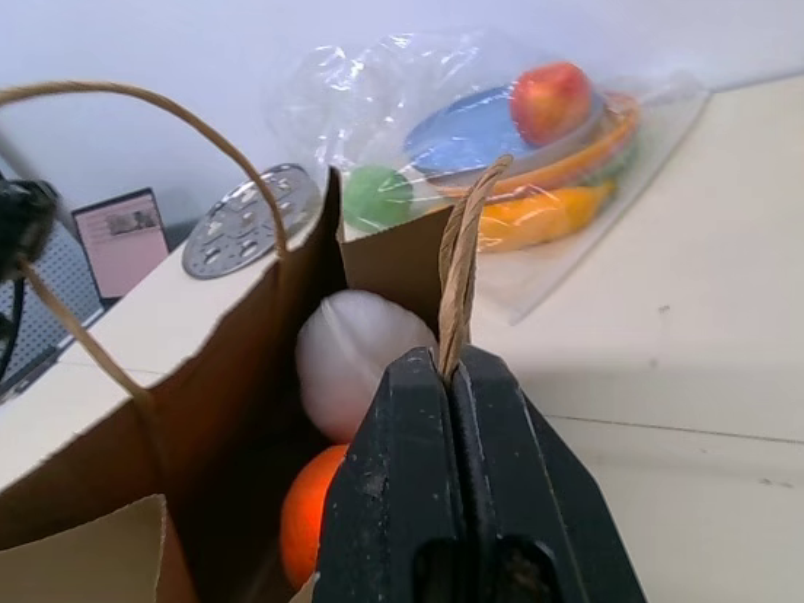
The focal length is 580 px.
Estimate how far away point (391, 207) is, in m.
0.51
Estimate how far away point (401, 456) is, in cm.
6.7
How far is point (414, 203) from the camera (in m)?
0.50
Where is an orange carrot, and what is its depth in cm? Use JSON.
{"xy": [310, 507], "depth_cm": 23.0}
